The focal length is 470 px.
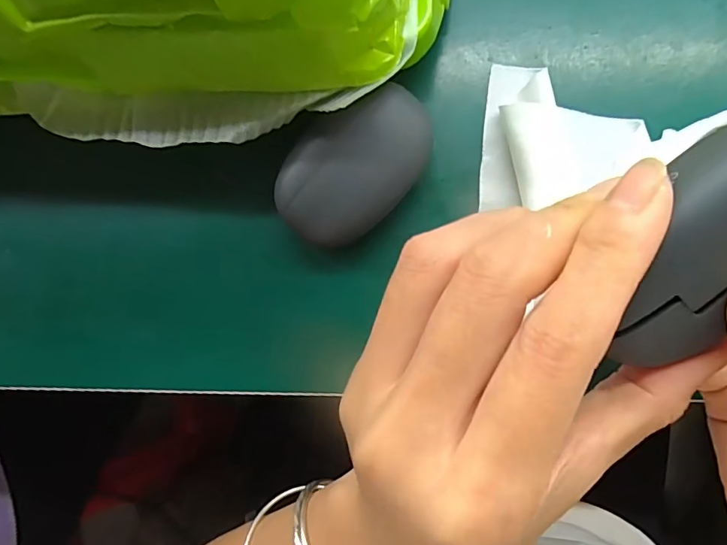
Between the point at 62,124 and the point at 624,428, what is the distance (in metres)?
0.22

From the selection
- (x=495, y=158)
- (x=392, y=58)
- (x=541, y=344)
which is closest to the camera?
(x=541, y=344)

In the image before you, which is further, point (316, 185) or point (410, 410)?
point (316, 185)

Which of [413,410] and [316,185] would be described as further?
[316,185]

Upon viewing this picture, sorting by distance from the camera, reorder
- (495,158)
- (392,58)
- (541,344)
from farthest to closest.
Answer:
(495,158)
(392,58)
(541,344)

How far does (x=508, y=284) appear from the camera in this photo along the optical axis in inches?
3.98

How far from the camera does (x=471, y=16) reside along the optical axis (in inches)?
7.77

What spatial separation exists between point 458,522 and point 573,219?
0.07 meters

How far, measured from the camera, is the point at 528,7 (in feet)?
0.64

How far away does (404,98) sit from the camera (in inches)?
7.25

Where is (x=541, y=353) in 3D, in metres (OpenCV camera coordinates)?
(0.038, 0.017, 0.096)

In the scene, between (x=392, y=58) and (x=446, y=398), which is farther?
(x=392, y=58)

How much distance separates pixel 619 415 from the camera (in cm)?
12.3

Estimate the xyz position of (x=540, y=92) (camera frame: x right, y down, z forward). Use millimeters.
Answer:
(71, -71, 185)

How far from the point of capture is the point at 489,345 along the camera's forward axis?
0.338 ft

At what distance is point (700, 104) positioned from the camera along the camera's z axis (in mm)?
178

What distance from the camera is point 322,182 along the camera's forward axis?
0.18m

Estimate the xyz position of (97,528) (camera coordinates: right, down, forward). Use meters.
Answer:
(-0.600, 0.587, 1.110)

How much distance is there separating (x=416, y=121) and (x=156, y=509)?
84.2 centimetres

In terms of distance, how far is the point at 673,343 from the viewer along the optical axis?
0.439 feet

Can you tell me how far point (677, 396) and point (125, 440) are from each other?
60.0 cm

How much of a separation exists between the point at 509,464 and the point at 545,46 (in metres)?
0.17

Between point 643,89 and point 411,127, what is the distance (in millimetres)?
96
